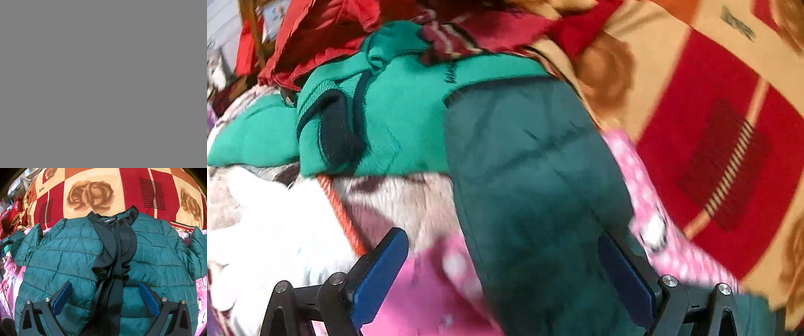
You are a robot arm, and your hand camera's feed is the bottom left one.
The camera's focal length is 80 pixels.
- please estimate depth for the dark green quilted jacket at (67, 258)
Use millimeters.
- Roughly 147 mm
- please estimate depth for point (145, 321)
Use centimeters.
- Roughly 7.5 cm
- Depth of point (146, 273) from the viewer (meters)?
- Roughly 0.122 m
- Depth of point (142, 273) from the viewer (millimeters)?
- Roughly 124 mm
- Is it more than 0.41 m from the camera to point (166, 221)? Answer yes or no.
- No
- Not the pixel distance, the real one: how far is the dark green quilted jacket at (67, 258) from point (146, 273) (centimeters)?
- Roughly 15.1 cm
